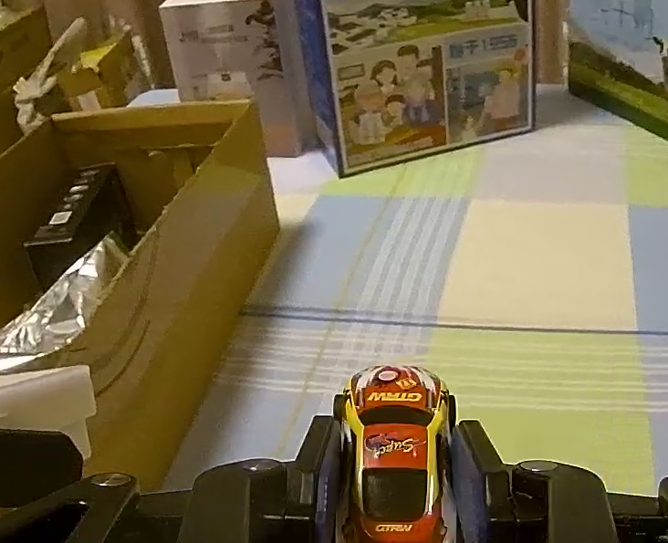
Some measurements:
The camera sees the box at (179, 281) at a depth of 427mm.
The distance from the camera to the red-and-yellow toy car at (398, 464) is 125mm.
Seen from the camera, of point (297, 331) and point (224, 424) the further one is point (297, 331).
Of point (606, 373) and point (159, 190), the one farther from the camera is point (159, 190).
